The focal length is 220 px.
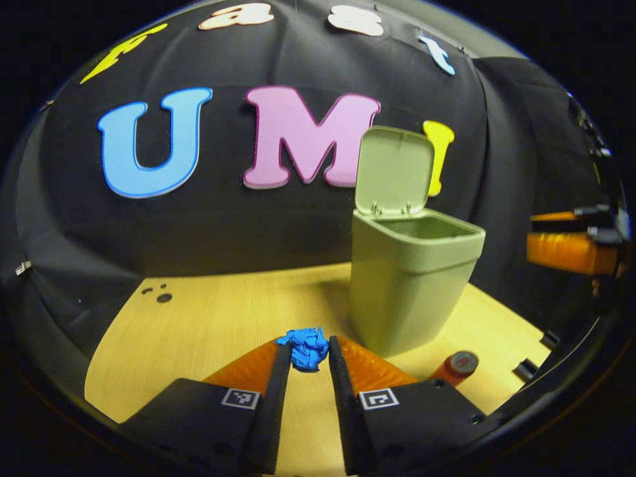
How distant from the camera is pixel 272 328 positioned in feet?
1.425

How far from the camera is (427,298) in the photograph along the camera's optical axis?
27.7cm

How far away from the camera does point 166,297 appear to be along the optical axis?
51.0 cm

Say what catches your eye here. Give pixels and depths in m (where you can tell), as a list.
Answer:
- pale green bin (411,278): 0.257 m
- crumpled blue paper ball (305,346): 0.125 m
- can (457,367)

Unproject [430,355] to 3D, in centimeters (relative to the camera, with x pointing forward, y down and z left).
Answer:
(33.0, 27.0, -23.9)

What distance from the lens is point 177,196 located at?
0.436 metres

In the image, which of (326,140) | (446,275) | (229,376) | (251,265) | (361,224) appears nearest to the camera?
(229,376)

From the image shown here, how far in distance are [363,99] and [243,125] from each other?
1.066ft

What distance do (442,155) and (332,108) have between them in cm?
42.1

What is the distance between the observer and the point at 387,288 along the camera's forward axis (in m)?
0.291

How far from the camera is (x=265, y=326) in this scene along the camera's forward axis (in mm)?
442

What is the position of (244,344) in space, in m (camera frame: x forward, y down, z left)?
(0.378, 0.256, 0.153)

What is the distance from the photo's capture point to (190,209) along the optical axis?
46.7 centimetres

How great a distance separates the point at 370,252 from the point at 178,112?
20.95 inches

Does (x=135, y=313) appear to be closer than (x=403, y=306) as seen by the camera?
No

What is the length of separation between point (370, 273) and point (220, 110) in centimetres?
50.1

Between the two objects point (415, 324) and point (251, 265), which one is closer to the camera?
point (415, 324)

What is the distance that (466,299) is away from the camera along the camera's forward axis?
19.97 inches
